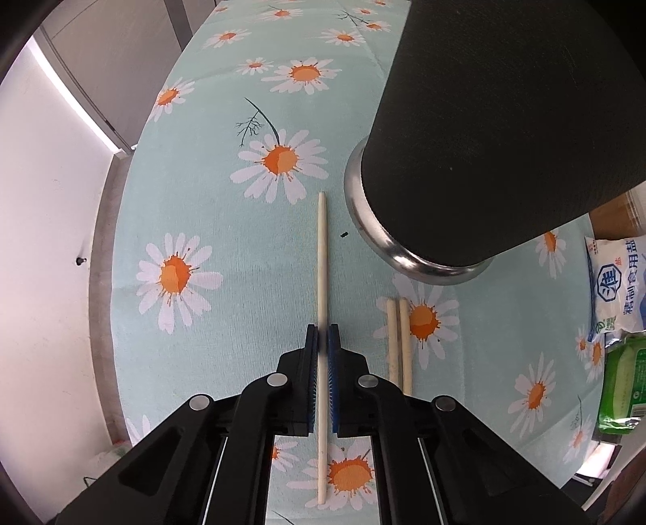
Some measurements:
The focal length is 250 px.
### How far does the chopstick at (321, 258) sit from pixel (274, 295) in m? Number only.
0.033

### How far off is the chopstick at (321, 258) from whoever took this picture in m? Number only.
0.137

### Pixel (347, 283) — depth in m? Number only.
0.135

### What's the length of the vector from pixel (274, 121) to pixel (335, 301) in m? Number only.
0.134

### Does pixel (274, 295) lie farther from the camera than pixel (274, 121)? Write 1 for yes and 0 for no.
0

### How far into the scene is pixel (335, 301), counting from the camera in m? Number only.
0.132

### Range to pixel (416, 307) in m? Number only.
0.134

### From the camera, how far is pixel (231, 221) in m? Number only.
0.138

